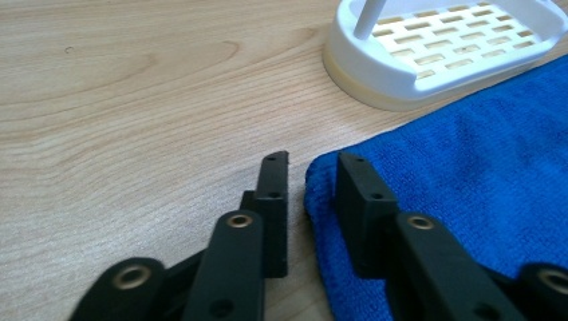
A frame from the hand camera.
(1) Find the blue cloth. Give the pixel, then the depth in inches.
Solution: (x=469, y=174), 5 in
